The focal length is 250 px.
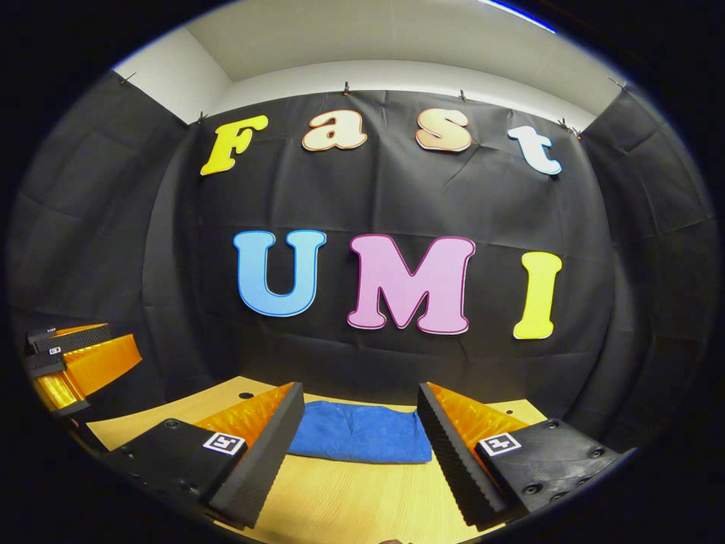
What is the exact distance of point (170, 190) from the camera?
76.3 cm

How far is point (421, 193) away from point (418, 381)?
0.715 m

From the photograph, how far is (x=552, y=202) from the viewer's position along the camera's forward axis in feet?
2.223

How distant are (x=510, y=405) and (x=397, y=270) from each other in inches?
29.04

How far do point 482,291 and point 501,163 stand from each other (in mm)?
558

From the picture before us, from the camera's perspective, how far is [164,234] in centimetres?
75.1

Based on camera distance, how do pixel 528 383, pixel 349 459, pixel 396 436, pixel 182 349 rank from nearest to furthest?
pixel 349 459
pixel 396 436
pixel 528 383
pixel 182 349

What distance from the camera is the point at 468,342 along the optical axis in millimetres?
704

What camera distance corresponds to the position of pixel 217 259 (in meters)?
0.818

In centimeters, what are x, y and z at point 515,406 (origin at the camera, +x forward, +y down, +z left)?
(64.5, 57.1, -58.5)

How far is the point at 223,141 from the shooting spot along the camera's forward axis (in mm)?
843

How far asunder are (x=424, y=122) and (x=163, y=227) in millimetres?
1190

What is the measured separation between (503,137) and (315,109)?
0.805m

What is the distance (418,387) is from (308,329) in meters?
0.441

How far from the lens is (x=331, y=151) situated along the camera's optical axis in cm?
81.8

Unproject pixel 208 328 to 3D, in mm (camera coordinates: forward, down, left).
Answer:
(840, 263, 643)

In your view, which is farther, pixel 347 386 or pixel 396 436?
pixel 347 386

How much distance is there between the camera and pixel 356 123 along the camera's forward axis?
0.810 meters

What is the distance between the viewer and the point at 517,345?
0.671 m

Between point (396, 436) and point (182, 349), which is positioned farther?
point (182, 349)

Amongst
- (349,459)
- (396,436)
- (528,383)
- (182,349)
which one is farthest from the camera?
(182,349)

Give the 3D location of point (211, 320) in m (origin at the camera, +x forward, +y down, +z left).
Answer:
(0.836, 0.223, 0.617)

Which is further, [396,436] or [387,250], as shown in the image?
[387,250]
